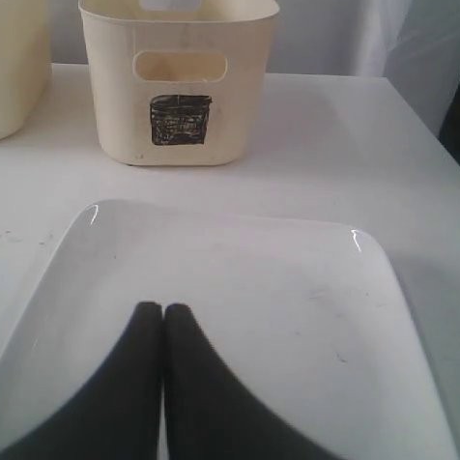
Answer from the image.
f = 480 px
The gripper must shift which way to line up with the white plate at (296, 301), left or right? Right.
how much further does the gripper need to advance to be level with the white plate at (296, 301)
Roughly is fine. ~20 cm.
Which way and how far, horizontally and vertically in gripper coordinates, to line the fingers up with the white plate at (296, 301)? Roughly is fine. Right: 10 cm, then down: 11 cm.
